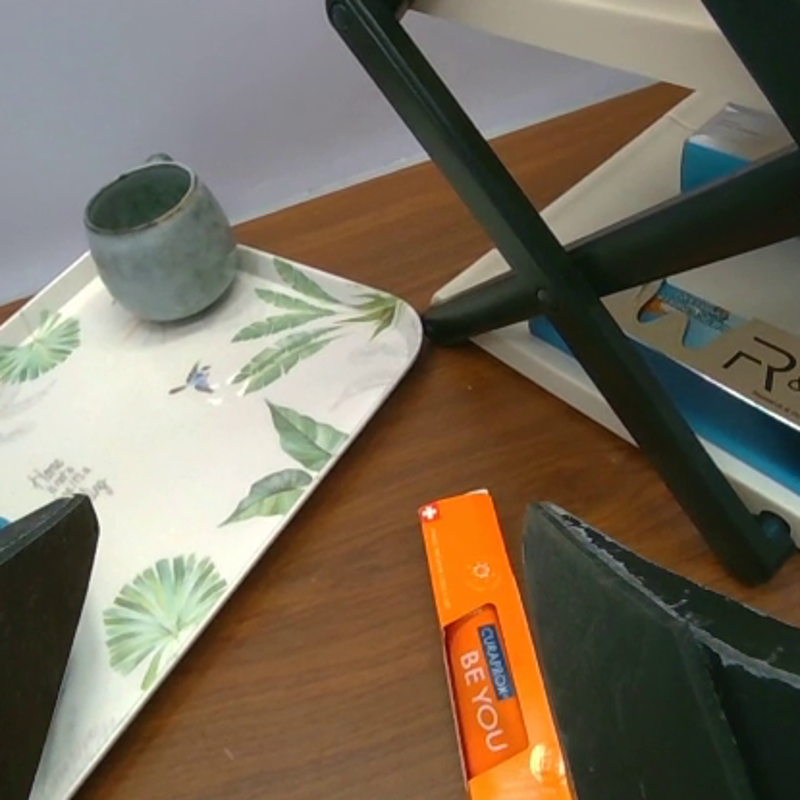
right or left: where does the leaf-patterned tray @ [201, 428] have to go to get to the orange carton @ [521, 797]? Right
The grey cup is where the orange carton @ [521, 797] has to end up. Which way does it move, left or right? Left
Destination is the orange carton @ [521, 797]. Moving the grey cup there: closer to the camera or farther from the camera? Closer
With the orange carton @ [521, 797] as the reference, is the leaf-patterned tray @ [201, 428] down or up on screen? Up
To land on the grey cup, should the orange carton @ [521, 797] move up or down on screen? Up
